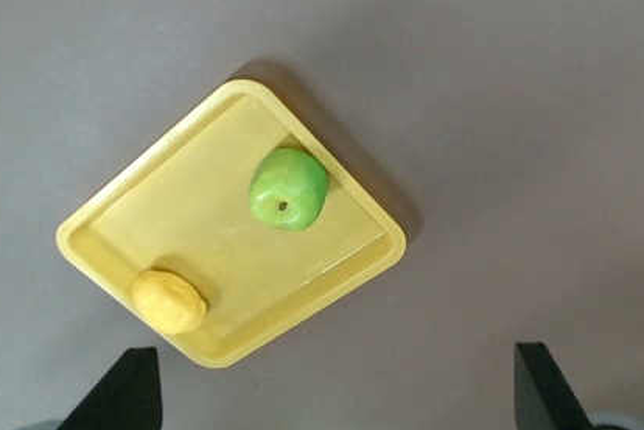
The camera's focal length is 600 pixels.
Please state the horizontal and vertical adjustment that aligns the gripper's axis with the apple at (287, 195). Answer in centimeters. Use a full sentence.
The alignment correction needed for the apple at (287, 195) in the gripper's frame is 7.3 centimetres left and 4.5 centimetres down.
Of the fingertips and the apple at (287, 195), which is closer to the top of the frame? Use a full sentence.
The apple at (287, 195) is nearer the top of the frame than the fingertips.
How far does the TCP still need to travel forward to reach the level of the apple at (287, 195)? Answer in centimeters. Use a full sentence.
Only counting the approach direction, the apple at (287, 195) is forward of the fingertip plane by 41.5 centimetres.
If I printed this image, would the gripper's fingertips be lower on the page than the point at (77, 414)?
No.
